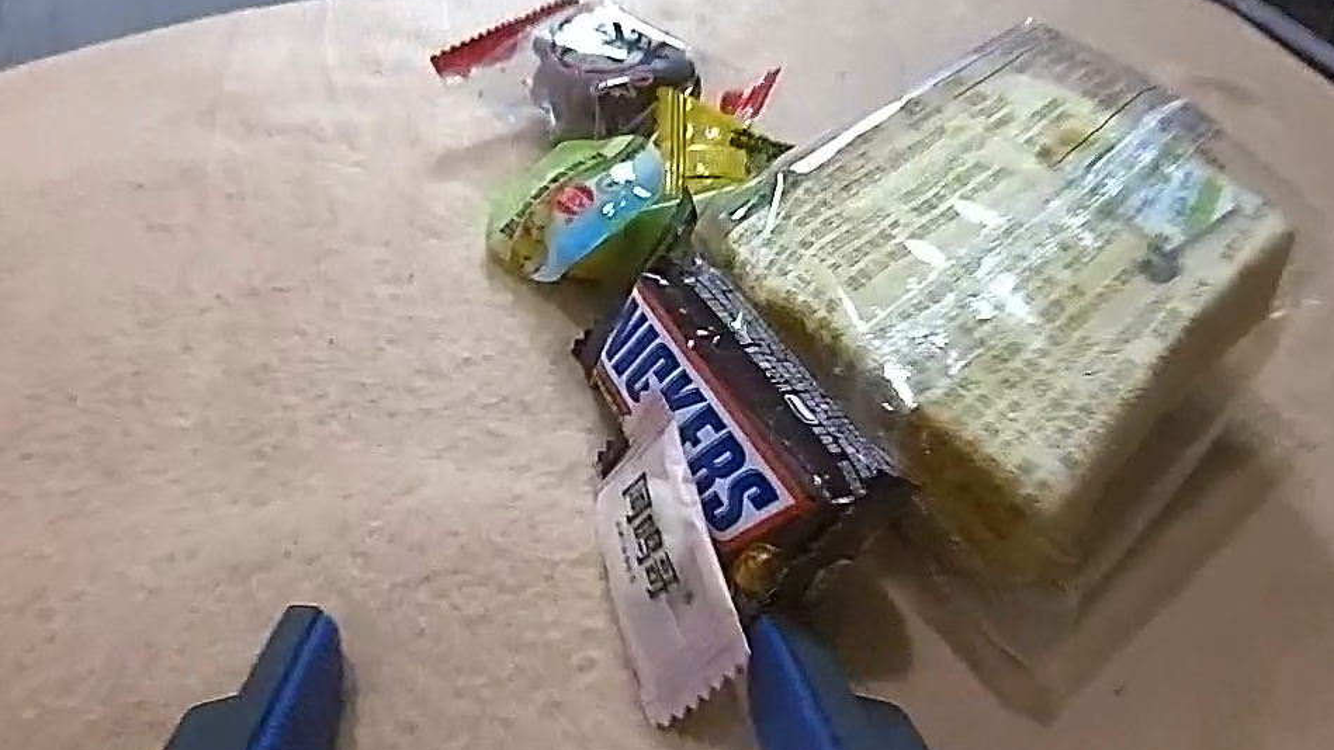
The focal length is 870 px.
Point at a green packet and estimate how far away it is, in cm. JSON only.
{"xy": [589, 211], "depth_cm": 17.3}
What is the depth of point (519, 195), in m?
0.198
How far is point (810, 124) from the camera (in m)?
0.240
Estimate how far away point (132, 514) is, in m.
0.143
